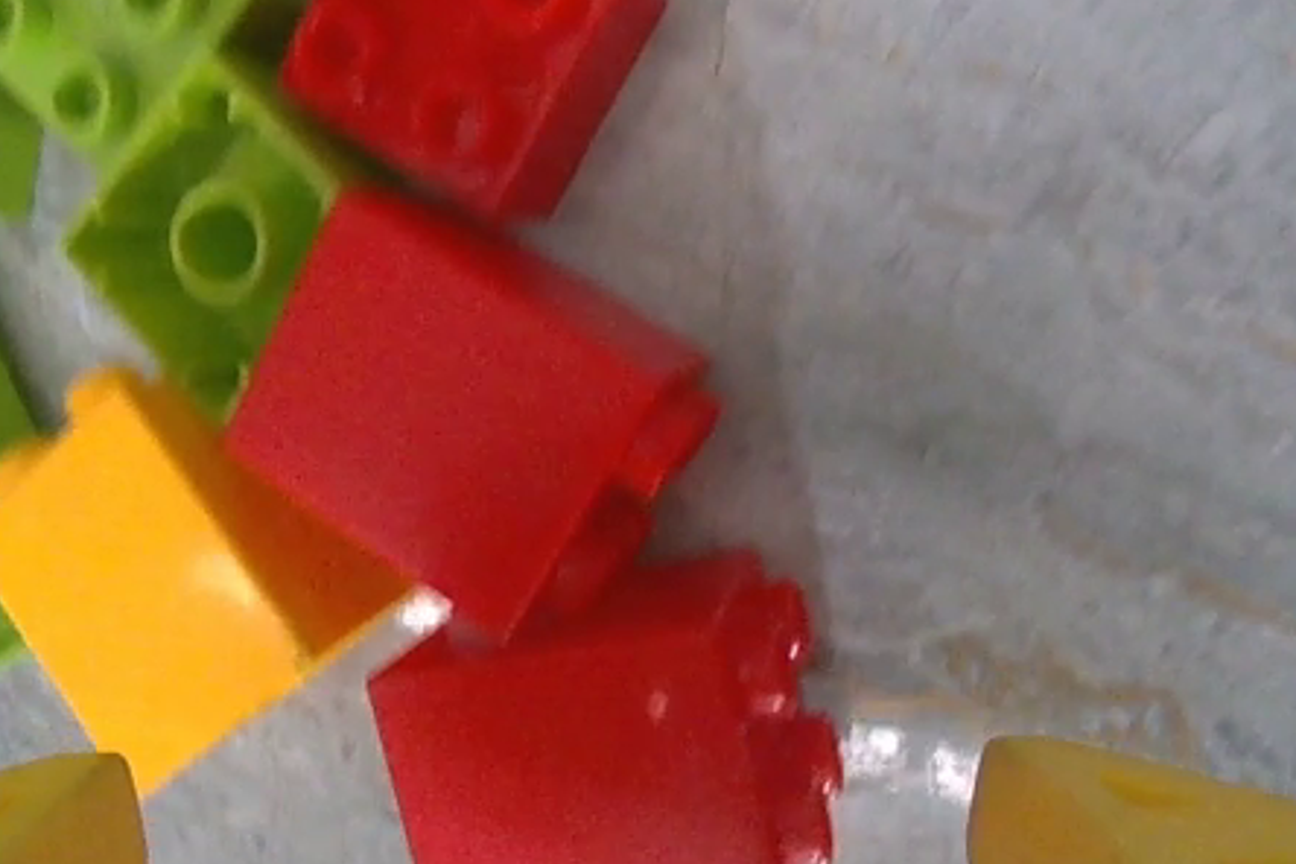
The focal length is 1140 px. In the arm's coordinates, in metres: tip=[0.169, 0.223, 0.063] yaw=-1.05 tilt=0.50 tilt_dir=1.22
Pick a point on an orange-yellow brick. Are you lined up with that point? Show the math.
Orange-yellow brick: at (176, 573)
Spot straight below the gripper: (621, 718)
Gap right in the picture: about -0.050 m
Gap up in the picture: about 0.011 m
Picture right, in the arm's axes = (cos(yaw), sin(yaw)) = (cos(-1.05), sin(-1.05)) = (0.498, -0.867)
Picture up, in the arm's axes = (-sin(yaw), cos(yaw)) = (0.867, 0.498)
Move = gap right * picture right + gap up * picture up = -0.050 * (0.498, -0.867) + 0.011 * (0.867, 0.498) = (-0.015, 0.049) m
Goal = tip + move = (0.169, 0.223) + (-0.015, 0.049) = (0.154, 0.272) m
Length of the move = sqrt((-0.015)^2 + 0.049^2) = 0.051 m
Lined up (within 0.02 m)? 0.051 >= 0.02, so no
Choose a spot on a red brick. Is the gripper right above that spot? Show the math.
Red brick: at (599, 777)
Spot straight below the gripper: (621, 718)
Gap right in the picture: about -0.003 m
Gap up in the picture: about -0.007 m
Picture right, in the arm's axes = (cos(yaw), sin(yaw)) = (cos(-1.05), sin(-1.05)) = (0.498, -0.867)
Picture up, in the arm's axes = (-sin(yaw), cos(yaw)) = (0.867, 0.498)
Move = gap right * picture right + gap up * picture up = -0.003 * (0.498, -0.867) + (-0.007) * (0.867, 0.498) = (-0.008, -0.001) m
Goal = tip + move = (0.169, 0.223) + (-0.008, -0.001) = (0.161, 0.222) m
Length of the move = sqrt((-0.008)^2 + (-0.001)^2) = 0.008 m
Lined up (within 0.02 m)? 0.008 < 0.02, so yes
